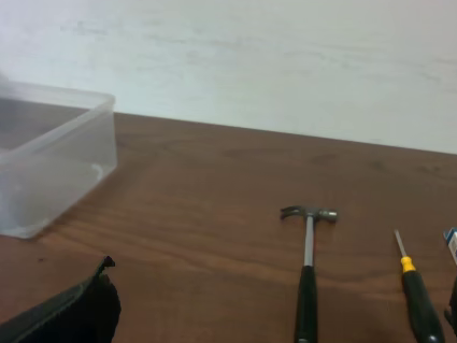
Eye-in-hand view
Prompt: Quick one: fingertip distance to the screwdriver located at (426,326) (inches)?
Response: Approx. 9.3in

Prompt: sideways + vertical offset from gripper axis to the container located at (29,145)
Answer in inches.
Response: Left 9.1in, down 1.4in

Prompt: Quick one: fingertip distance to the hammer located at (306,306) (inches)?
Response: Approx. 8.3in

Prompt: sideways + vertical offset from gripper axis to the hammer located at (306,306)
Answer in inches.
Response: Right 0.8in, down 5.9in

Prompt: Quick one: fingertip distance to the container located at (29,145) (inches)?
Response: Approx. 12.7in

